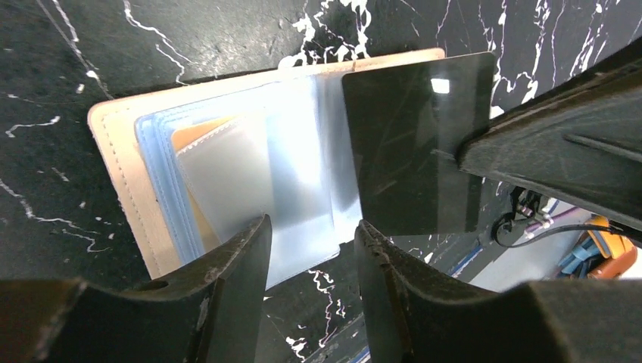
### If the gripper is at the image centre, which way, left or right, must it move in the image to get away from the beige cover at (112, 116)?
right

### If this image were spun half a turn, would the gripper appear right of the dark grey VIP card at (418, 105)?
yes

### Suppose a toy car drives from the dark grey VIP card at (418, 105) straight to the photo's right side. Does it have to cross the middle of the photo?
no

